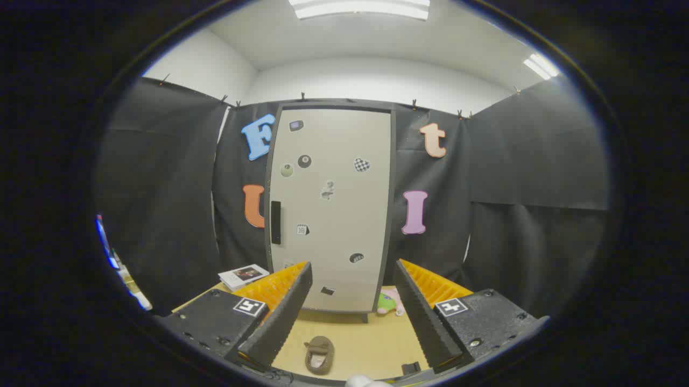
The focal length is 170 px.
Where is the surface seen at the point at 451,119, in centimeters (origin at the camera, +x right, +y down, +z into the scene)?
(77.2, -66.6, 102.1)

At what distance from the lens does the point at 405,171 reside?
1062 mm

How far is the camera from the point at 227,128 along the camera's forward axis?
42.30 inches

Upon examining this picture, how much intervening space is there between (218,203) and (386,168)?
1.279 m

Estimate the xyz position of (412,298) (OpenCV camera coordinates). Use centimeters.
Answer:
(4.4, 8.2, 9.4)

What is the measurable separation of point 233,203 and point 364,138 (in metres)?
1.104

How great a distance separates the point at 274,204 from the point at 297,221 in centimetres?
9.6

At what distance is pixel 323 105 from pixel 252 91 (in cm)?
146.7

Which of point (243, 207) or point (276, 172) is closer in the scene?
point (276, 172)

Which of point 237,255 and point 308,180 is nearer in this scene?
point 308,180

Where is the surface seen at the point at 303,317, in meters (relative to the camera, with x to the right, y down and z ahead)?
(-0.204, 0.625, 0.561)

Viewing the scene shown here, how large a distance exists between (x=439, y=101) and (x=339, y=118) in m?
1.191

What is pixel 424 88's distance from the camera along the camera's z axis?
1.138m

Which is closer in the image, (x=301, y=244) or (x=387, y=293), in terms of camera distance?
(x=301, y=244)

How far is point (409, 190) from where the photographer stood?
107.0 centimetres

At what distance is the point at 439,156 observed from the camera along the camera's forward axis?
1.034m

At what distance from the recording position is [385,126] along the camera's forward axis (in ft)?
1.664

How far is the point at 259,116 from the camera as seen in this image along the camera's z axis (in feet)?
3.589

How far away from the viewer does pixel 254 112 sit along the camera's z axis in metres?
1.100

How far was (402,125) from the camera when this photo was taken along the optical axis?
1084 mm

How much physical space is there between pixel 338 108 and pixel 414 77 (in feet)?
4.266
